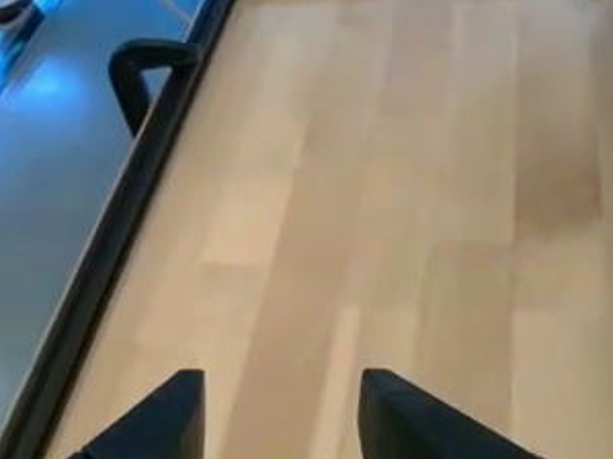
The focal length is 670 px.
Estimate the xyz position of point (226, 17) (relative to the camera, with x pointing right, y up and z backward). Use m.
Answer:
(-0.074, 0.190, -0.610)

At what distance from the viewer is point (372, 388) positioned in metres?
0.10

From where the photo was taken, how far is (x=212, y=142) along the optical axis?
1.653 feet

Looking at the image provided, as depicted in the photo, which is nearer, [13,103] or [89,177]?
[89,177]

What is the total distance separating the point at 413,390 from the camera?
0.323ft

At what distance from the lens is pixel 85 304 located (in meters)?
0.40

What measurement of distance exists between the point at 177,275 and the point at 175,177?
0.307ft

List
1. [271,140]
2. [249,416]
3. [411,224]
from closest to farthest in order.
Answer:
[249,416] → [411,224] → [271,140]

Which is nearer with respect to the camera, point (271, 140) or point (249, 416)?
point (249, 416)

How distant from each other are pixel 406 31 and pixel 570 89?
0.14 metres

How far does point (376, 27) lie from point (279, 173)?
177mm

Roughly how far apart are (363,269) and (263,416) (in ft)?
0.37

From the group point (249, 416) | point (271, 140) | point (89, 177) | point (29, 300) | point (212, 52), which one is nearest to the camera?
point (249, 416)

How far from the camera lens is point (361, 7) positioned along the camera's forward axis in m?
0.60

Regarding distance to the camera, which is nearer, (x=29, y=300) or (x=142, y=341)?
(x=142, y=341)

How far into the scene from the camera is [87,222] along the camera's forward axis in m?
1.68

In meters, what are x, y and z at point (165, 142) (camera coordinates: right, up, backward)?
(-0.108, 0.066, -0.498)

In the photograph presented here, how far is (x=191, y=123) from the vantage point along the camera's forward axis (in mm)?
521

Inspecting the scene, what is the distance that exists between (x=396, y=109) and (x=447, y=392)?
8.98 inches

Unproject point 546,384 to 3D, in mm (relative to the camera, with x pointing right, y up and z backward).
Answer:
(118, -78, -349)

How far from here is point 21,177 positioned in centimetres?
183.5

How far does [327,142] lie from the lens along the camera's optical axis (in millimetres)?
489

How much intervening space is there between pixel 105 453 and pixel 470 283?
1.127 feet
